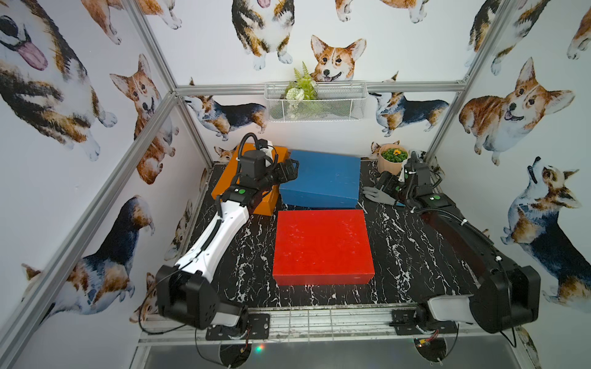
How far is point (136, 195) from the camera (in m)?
0.726
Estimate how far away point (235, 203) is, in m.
0.544
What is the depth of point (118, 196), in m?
0.622
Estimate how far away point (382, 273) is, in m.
0.863
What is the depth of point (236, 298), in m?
0.815
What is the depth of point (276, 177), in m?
0.696
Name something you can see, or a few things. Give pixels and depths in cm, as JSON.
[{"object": "green artificial fern plant", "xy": [303, 88], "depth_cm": 84.0}, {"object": "white wire mesh basket", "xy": [286, 101], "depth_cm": 85.4}]
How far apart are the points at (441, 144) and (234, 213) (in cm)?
108.7
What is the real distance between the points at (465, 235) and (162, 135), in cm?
101.5
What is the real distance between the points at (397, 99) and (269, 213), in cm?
76.0
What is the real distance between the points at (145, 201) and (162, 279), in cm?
47.7
